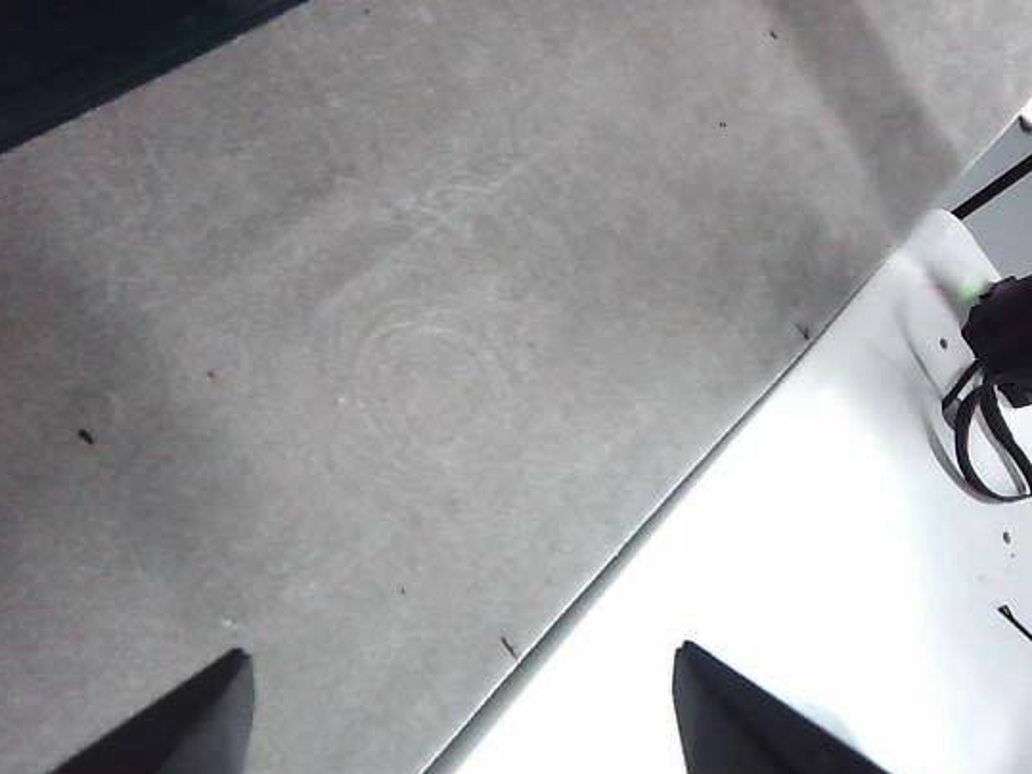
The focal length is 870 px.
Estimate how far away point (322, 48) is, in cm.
33.0
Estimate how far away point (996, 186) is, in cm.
51.9
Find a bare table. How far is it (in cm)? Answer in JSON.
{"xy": [414, 345], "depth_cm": 32.3}
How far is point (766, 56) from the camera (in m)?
0.446
